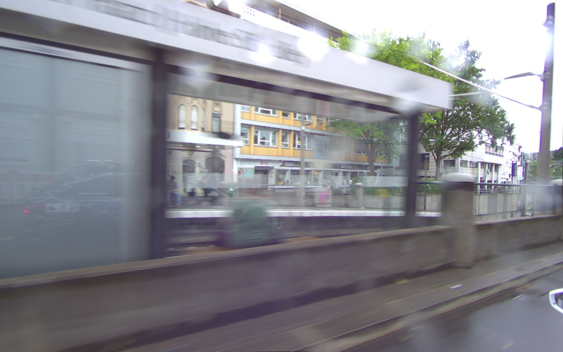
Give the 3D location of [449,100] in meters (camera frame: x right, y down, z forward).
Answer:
(2.67, -1.20, 4.66)

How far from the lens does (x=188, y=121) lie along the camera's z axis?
9.24 feet

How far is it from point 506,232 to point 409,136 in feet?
9.68

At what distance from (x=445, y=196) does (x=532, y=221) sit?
126 inches

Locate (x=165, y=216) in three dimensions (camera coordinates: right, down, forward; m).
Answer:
(-1.14, 0.36, 2.79)

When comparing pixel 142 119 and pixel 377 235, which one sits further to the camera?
pixel 377 235

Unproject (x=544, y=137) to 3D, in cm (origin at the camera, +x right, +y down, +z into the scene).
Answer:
(655, -98, 726)

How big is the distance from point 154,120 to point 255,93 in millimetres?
1152

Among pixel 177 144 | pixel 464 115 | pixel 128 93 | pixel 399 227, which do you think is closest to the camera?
pixel 128 93

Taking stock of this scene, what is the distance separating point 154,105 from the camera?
2.66 m

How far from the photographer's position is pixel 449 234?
14.8 feet

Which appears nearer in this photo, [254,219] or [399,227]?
[254,219]

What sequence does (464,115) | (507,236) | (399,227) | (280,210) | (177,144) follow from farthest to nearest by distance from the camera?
(464,115), (280,210), (507,236), (399,227), (177,144)

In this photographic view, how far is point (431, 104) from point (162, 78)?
392 centimetres

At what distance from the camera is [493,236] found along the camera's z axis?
17.2 ft

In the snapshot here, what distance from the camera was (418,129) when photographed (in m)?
4.60

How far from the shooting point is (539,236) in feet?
20.9

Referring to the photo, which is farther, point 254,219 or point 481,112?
point 481,112

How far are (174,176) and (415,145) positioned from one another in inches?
144

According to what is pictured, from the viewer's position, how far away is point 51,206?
7.57 feet

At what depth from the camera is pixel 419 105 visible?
4658mm

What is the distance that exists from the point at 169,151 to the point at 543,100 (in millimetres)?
8979

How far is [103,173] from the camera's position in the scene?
97.9 inches
